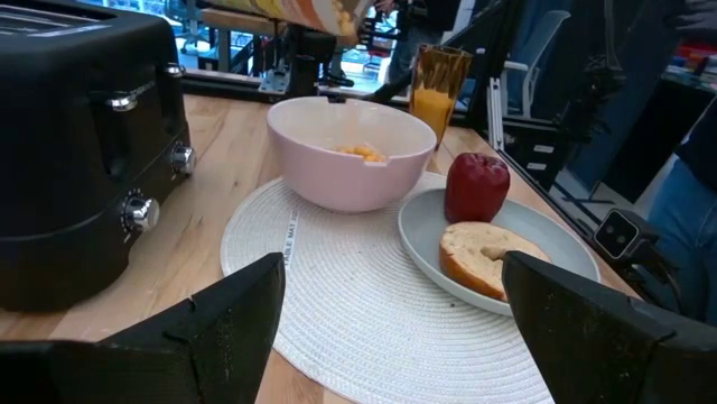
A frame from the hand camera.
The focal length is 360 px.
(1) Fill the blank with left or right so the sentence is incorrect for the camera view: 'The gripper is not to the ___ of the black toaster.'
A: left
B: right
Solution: B
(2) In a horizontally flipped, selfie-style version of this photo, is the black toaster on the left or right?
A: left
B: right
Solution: B
